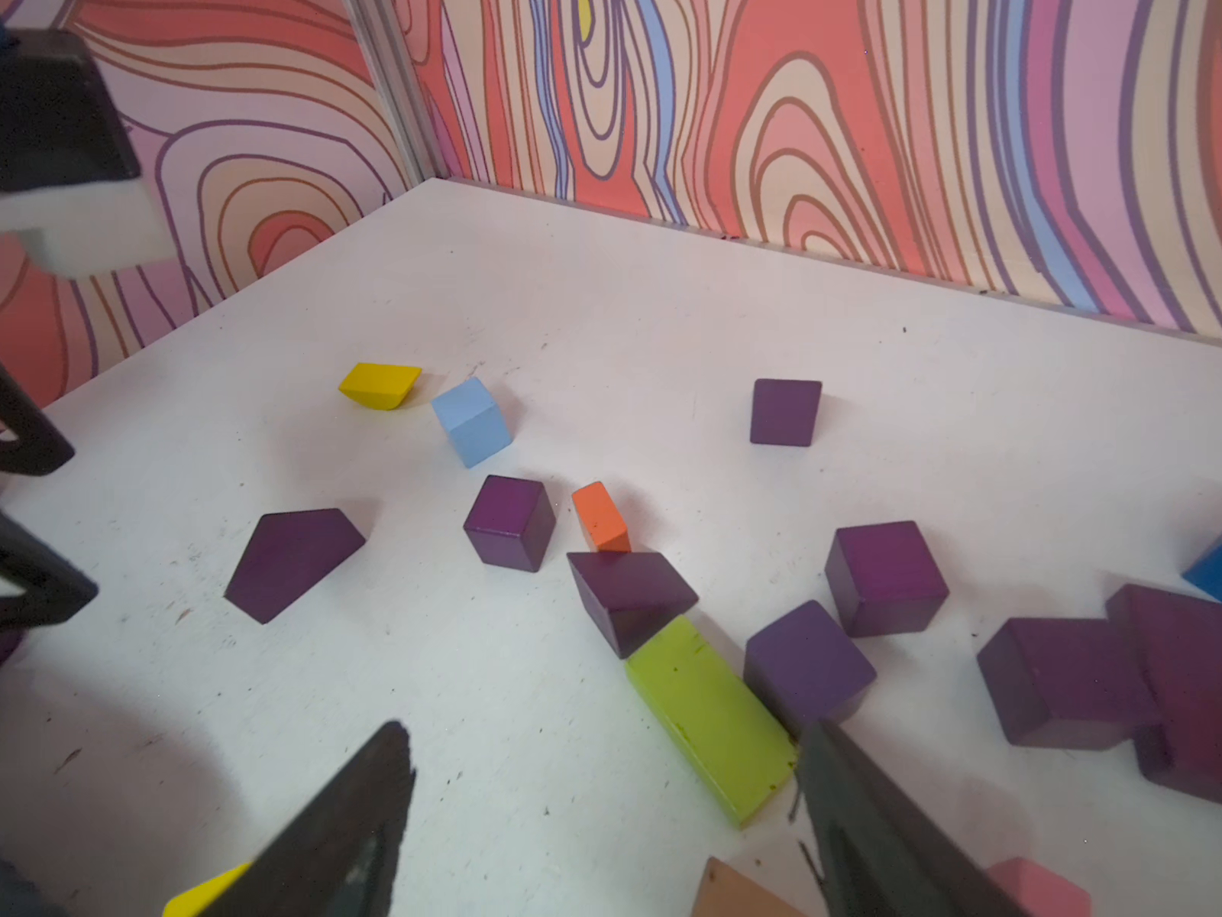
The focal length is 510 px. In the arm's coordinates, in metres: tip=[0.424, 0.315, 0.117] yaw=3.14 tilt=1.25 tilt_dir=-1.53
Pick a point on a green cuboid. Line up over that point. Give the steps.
Green cuboid: at (712, 717)
Going straight down, the gripper lands at: (646, 862)
Offset right in the picture ≈ 0.026 m
Offset up in the picture ≈ 0.035 m
Picture right, in the arm's axes = (cos(yaw), sin(yaw)) = (cos(3.14), sin(3.14)) = (-1.000, 0.002)
Picture up, in the arm's axes = (-sin(yaw), cos(yaw)) = (-0.002, -1.000)
Move = offset right × picture right + offset up × picture up = 0.026 × (-1.000, 0.002) + 0.035 × (-0.002, -1.000) = (-0.026, -0.035) m
Goal = tip + move = (0.424, 0.315) + (-0.026, -0.035) = (0.398, 0.280) m
Distance to move = √((-0.026)² + (-0.035)²) = 0.044 m
Lined up to begin with (within 0.02 m)? 0.044 ≥ 0.02, so no
